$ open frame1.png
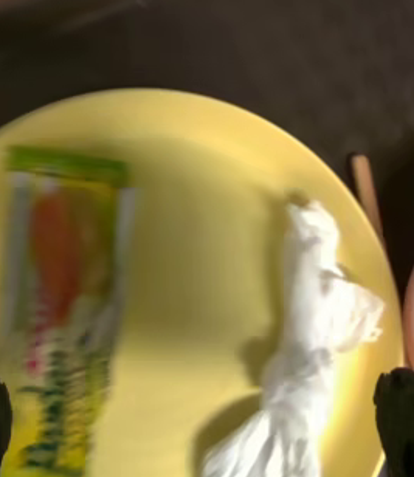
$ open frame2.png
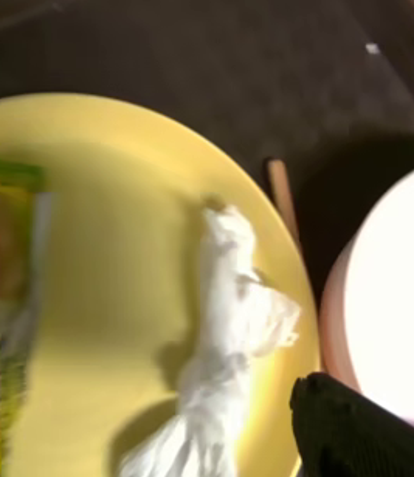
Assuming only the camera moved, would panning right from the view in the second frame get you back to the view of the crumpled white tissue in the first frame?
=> No.
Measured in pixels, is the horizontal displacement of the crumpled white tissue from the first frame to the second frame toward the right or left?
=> Left.
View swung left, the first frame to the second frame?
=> No.
